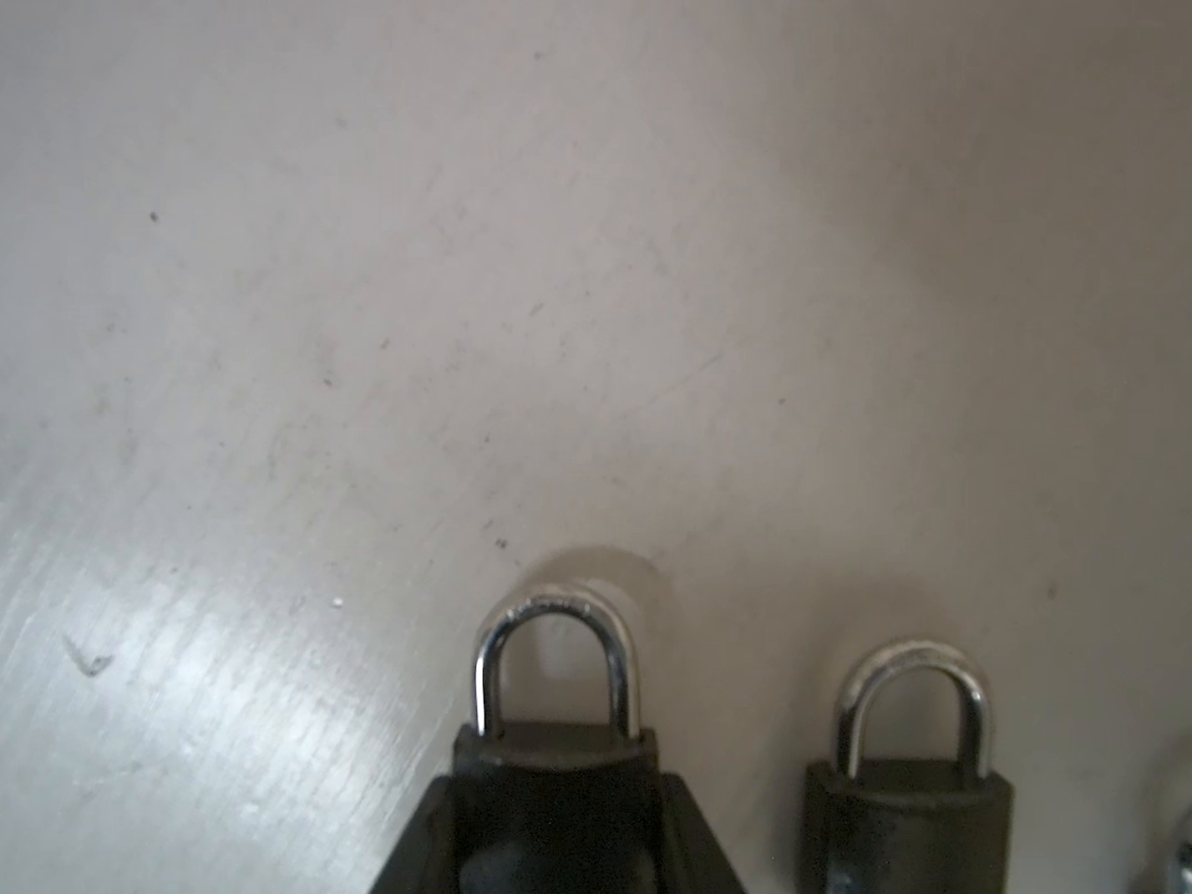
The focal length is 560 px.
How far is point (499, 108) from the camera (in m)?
0.088
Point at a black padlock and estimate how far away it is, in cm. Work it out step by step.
Location: (558, 795)
Opposite edges: (453, 774), (657, 764)
Size in the image = √((657 - 453)² + (774 - 764)²) = 204 px
True size ≈ 3.1 cm
Distance = focal length × true size / size in the image = 560 × 3.1 / 204 = 8.5 cm
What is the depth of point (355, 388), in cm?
9.0
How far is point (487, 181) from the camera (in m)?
0.089
